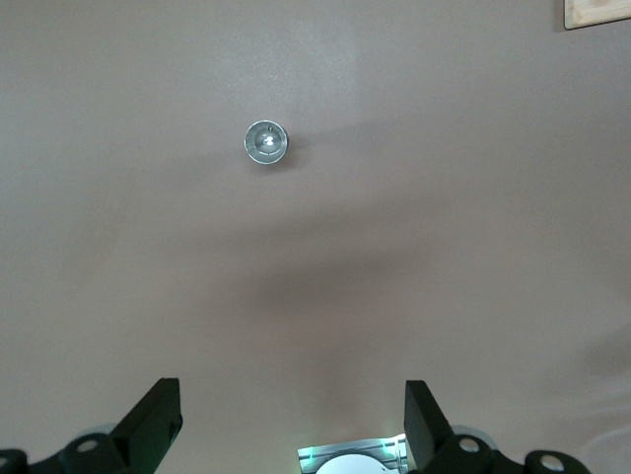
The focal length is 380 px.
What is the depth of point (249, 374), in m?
0.648
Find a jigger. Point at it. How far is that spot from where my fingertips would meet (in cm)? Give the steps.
Where the fingertips would meet: pixel (294, 385), depth ≈ 16.4 cm
Jigger: pixel (265, 142), depth ≈ 52.9 cm
Forward = object depth - fingertip depth = 52.9 - 16.4 = 36.5 cm
Right of the fingertips ≈ -6.3 cm
Down from the fingertips ≈ -19.8 cm
Total distance = √(forward² + right² + down²) = √(36.5² + (-6.3)² + (-19.8)²) = 42.0 cm
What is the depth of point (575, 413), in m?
0.686
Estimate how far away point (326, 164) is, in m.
0.551
